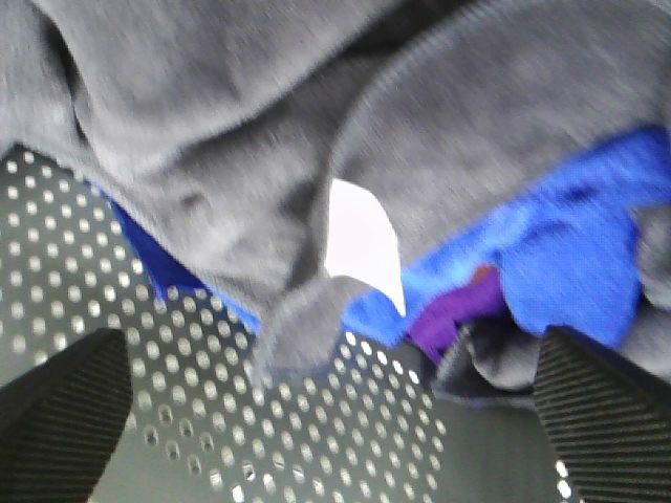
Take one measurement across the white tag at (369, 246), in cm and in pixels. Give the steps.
Physical size ≈ 2.4 cm
Edge pixels: (325, 251), (398, 244)
Size in pixels = √((398 - 325)² + (251 - 244)²) = 73 px
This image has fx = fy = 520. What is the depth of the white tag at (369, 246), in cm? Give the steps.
Distance = focal length × physical size / size in pixels = 520 × 2.4 / 73 = 17.1 cm
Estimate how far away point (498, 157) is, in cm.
16.4
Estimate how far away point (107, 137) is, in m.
0.181
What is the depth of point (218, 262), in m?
0.231
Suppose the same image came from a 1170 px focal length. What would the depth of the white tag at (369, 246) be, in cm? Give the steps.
Distance = focal length × physical size / size in pixels = 1170 × 2.4 / 73 = 38.5 cm
